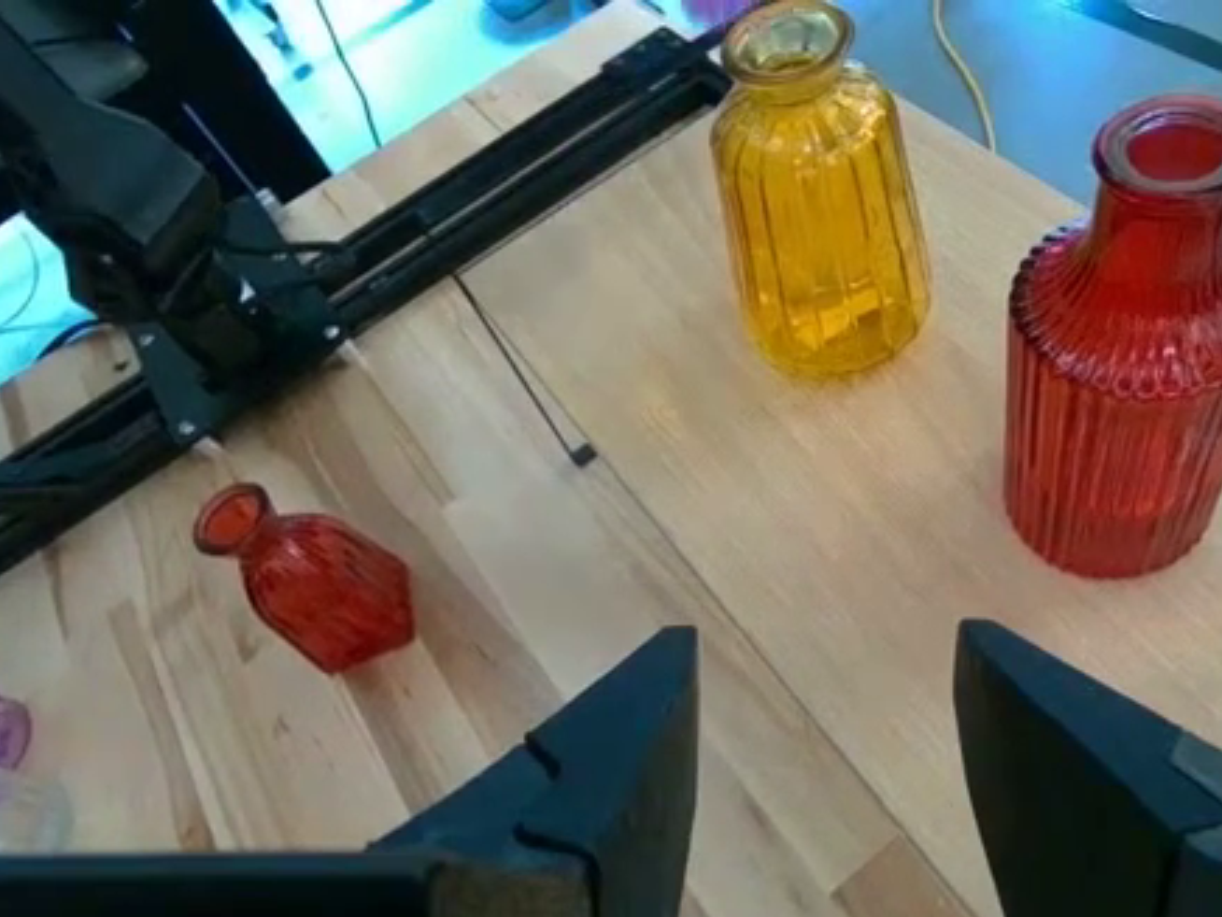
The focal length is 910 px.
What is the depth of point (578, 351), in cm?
35.5
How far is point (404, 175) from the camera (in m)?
0.699
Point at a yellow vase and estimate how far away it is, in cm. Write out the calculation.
Location: (811, 155)
Opposite edges: (725, 205), (906, 171)
Size in pixels = √((906 - 725)² + (205 - 171)²) = 184 px
Real size ≈ 5.4 cm
Depth = focal length · real size / size in pixels = 910 · 5.4 / 184 = 26.7 cm
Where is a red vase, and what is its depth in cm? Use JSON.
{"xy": [1153, 290], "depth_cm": 18.6}
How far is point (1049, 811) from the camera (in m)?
0.079
